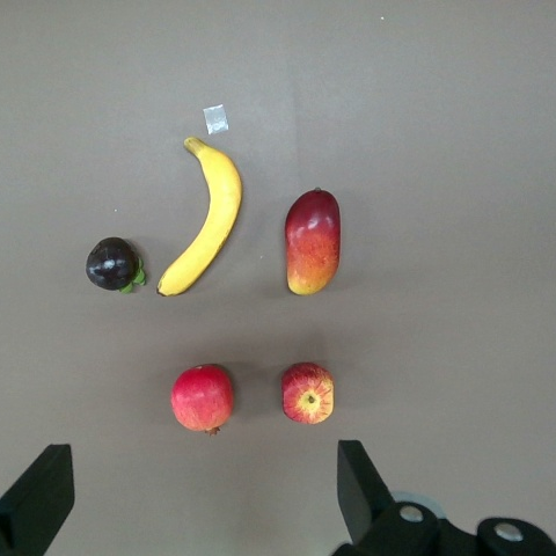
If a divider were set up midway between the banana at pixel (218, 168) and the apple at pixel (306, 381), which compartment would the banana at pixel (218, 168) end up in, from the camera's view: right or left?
Left
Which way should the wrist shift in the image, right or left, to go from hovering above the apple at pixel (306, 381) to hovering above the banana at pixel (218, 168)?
Left
